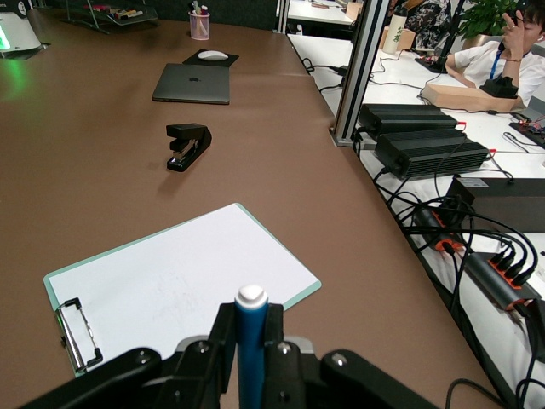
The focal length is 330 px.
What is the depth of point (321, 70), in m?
1.319
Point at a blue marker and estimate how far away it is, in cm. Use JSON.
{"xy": [252, 298], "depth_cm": 14.4}
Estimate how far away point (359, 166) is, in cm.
75.6
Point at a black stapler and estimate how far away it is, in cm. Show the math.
Pixel: (192, 141)
Endpoints: (188, 123), (189, 165)
Span in the image = sqrt((189 - 188)**2 + (165 - 123)**2) = 42 px
Actual span ~ 8.4 cm
Distance = focal length * actual span / span in the image = 330 * 8.4 / 42 = 66.0 cm
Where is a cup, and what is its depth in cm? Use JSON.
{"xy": [197, 20], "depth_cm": 144.1}
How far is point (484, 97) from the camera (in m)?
1.161
